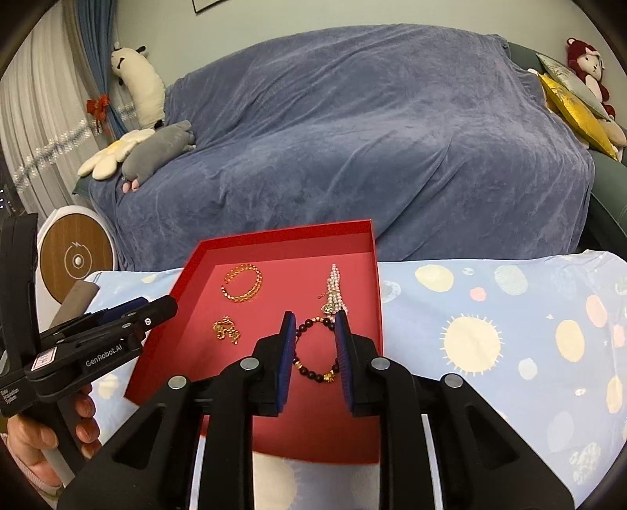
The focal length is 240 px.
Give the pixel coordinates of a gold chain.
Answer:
[226,330]

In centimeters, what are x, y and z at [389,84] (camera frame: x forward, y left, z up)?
(76.8, -30.9, 69.1)

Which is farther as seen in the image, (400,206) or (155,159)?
(155,159)

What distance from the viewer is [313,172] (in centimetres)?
65.0

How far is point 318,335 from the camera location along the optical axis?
23.2cm

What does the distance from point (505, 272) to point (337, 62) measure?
3.399ft

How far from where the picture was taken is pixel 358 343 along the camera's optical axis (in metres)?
0.090

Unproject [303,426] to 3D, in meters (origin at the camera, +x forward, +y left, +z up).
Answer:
(0.166, 0.009, -0.145)

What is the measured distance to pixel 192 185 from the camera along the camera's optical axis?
0.752 metres

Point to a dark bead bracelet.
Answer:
[314,353]

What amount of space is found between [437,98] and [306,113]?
1.794 feet

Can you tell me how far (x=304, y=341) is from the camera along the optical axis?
230 mm

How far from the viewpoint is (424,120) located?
2.219 feet

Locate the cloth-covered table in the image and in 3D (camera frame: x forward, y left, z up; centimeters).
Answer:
[490, 334], at (18.3, -17.6, -7.9)

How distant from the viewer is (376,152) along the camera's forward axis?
59.8 cm

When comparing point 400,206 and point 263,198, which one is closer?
point 400,206

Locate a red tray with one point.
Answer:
(188, 271)

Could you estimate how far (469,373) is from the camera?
164mm

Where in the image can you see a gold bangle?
(242, 283)

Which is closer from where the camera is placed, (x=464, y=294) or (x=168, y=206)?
(x=464, y=294)

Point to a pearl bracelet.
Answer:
(334, 290)

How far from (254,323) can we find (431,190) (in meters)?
0.573

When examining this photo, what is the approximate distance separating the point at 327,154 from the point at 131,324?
0.631 m
